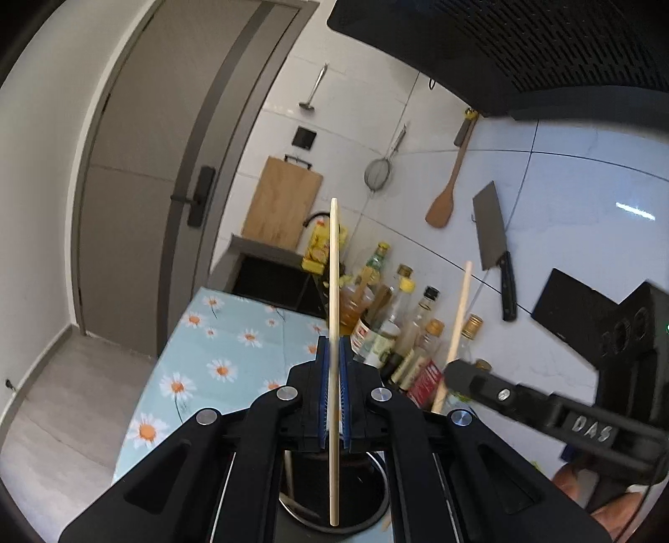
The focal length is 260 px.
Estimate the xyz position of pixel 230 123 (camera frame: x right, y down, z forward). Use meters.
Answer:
(-0.461, -0.683, 0.911)

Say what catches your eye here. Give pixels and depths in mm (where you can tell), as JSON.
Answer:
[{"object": "dark cylindrical metal holder", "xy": [359, 487], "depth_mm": 189}, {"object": "pale wooden chopstick", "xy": [333, 267]}]

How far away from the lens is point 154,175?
910 mm

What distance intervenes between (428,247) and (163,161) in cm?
115.9

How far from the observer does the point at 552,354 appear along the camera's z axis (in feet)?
0.910

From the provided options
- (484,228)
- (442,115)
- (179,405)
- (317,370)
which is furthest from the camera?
(442,115)

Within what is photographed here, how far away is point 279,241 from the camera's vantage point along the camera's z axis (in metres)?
1.137

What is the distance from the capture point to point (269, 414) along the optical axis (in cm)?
6.9

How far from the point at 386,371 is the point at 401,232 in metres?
0.453

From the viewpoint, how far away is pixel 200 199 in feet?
3.293

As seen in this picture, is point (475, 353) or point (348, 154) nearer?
point (475, 353)

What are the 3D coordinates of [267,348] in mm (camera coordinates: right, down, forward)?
(-152, 152, 547)

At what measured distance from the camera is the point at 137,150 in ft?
2.738

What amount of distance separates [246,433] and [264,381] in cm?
43.0

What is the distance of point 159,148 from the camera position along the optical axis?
0.868 metres

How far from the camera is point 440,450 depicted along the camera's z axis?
6.3 cm

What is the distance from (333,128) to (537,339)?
107.8cm

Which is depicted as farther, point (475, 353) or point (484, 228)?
point (484, 228)
